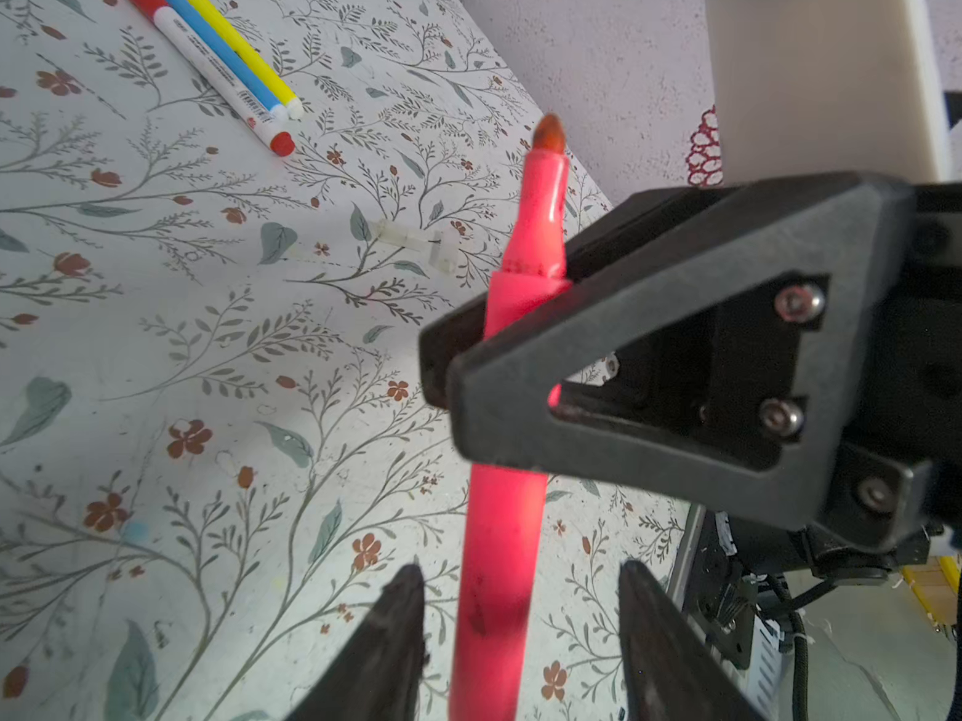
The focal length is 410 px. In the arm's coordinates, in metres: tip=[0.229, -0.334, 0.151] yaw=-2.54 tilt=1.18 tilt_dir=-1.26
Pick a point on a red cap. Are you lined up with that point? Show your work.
Red cap: pixel (280, 145)
Spot straight below the gripper: (339, 628)
Offset right in the image ≈ -0.106 m
Offset up in the image ≈ 0.256 m
Image right, in the arm's axes = (cos(yaw), sin(yaw)) = (cos(-2.54), sin(-2.54)) = (-0.824, -0.566)
Image up, in the arm's axes = (-sin(yaw), cos(yaw)) = (0.566, -0.824)
Move = offset right × image right + offset up × image up = -0.106 × (-0.824, -0.566) + 0.256 × (0.566, -0.824) = (0.232, -0.151) m
New position = tip + move = (0.229, -0.334) + (0.232, -0.151) = (0.461, -0.485) m
Distance to move = √(0.232² + (-0.151)²) = 0.277 m
Lined up (within 0.02 m)? 0.277 ≥ 0.02, so no
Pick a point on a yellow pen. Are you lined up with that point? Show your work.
Yellow pen: pixel (236, 40)
Spot straight below the gripper: (339, 628)
Offset right in the image ≈ -0.156 m
Offset up in the image ≈ 0.323 m
Image right, in the arm's axes = (cos(yaw), sin(yaw)) = (cos(-2.54), sin(-2.54)) = (-0.824, -0.566)
Image up, in the arm's axes = (-sin(yaw), cos(yaw)) = (0.566, -0.824)
Move = offset right × image right + offset up × image up = -0.156 × (-0.824, -0.566) + 0.323 × (0.566, -0.824) = (0.311, -0.178) m
New position = tip + move = (0.229, -0.334) + (0.311, -0.178) = (0.540, -0.512) m
Distance to move = √(0.311² + (-0.178)²) = 0.358 m
Lined up (within 0.02 m)? 0.358 ≥ 0.02, so no
